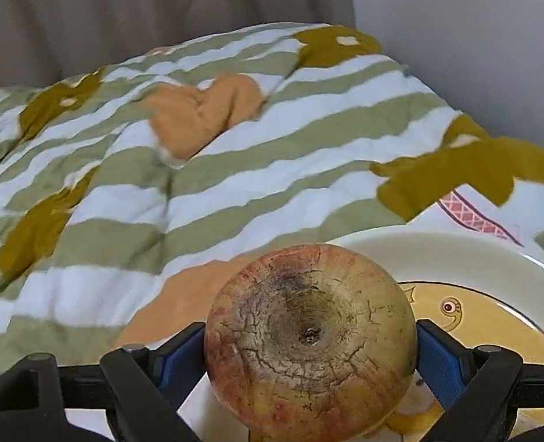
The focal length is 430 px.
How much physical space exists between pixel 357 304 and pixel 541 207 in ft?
1.15

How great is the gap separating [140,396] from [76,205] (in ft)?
1.89

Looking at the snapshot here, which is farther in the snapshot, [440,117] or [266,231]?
[440,117]

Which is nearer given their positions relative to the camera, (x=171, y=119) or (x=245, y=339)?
(x=245, y=339)

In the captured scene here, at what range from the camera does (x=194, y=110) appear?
2.364 ft

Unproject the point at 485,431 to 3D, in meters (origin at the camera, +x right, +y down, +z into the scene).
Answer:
(0.037, 0.037, 0.063)

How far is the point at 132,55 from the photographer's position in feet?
3.83

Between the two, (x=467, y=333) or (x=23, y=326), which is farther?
(x=23, y=326)

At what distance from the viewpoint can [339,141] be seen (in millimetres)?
644

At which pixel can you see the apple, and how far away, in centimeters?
(310, 343), 12.3 centimeters

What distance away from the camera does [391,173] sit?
524mm

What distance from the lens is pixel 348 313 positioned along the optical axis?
12.5cm

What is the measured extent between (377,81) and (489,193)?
402 mm

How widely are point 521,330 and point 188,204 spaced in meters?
0.50

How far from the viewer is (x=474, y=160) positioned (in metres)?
0.43

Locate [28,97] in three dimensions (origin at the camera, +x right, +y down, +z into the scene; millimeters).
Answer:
(-625, -311, 950)

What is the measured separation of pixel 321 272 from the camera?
0.13 m

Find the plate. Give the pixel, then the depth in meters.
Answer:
(487, 250), 0.209 meters

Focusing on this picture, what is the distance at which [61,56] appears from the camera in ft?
3.61
